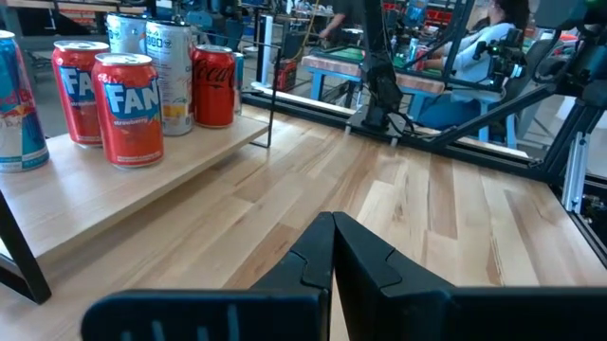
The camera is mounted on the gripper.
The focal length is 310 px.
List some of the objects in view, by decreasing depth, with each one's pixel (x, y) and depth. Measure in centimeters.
1. white soda can: [125, 31], 39.6 cm
2. white soda can: [169, 44], 38.8 cm
3. red Coca-Cola can: [73, 62], 33.9 cm
4. red Fanta can: [125, 84], 31.0 cm
5. wooden shelf: [60, 206], 28.8 cm

